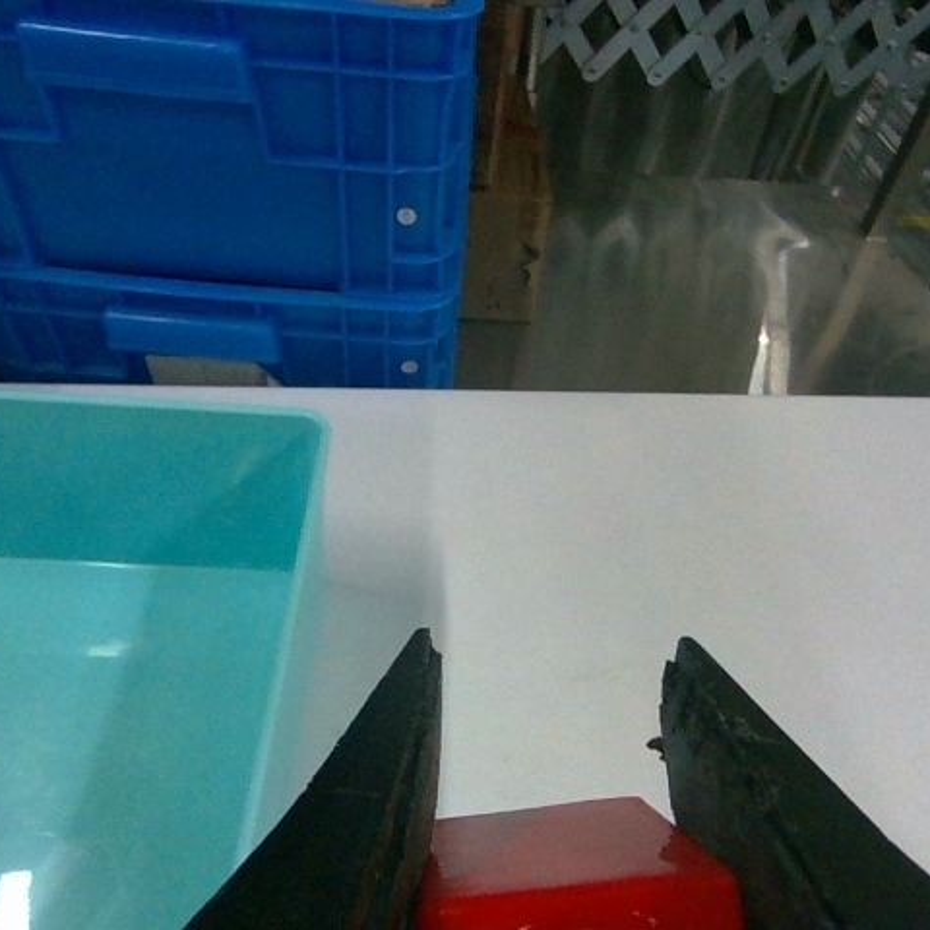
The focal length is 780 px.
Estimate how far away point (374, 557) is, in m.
0.400
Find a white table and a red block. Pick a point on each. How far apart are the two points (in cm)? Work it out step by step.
White table: pixel (777, 562), depth ~ 42.3 cm
Red block: pixel (574, 867), depth ~ 7.8 cm
Offset in the image plane ~ 15.3 cm
Depth offset = 42.3 - 7.8 = 34.5 cm
Distance = sqrt(offset in the image plane**2 + depth offset**2) = sqrt(15.3**2 + 34.5**2) = 37.7 cm
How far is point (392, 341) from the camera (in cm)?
49.4
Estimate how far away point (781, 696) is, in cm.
36.6
